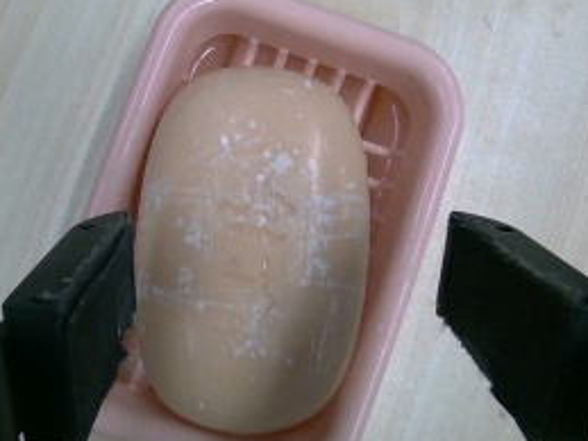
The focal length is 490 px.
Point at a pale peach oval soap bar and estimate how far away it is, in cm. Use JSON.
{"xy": [253, 242], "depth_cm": 11.4}
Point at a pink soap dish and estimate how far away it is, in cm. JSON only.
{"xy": [230, 23], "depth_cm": 13.8}
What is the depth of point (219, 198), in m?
0.12
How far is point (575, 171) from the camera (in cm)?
16.1
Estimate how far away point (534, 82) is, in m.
0.16
